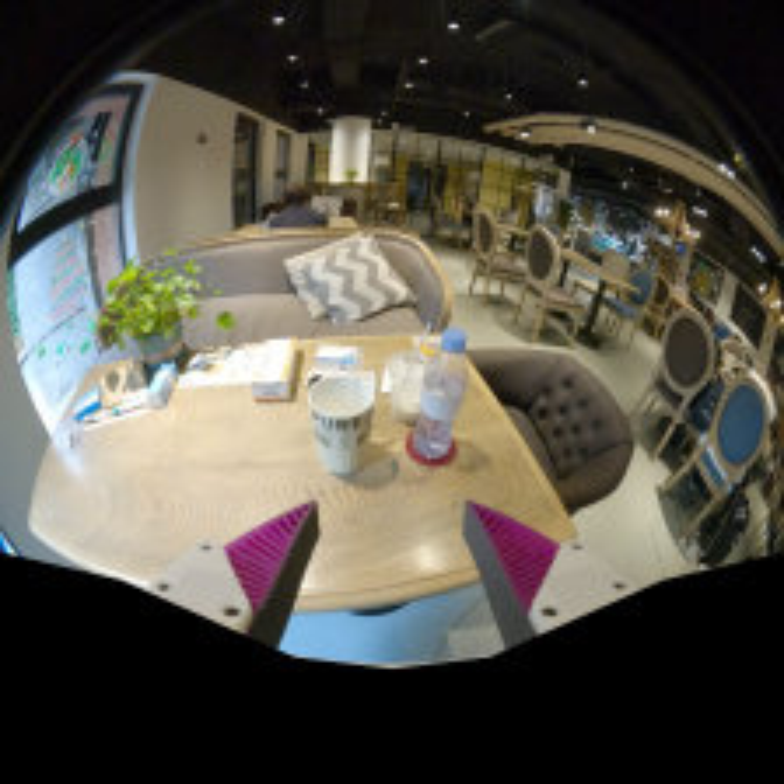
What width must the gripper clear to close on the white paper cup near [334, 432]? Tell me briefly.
Somewhere near 74 mm.
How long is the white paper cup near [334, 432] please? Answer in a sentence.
I make the white paper cup near [334, 432] about 146 mm.
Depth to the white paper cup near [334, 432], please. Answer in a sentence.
That's 389 mm.
